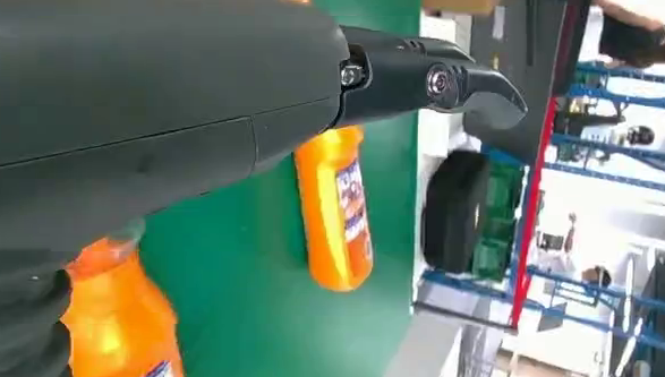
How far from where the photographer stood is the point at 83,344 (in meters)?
0.298

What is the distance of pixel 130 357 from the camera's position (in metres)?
0.314

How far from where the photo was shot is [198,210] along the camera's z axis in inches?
17.55

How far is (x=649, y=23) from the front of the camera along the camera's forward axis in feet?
8.463

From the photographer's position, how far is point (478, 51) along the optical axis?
104.5 cm
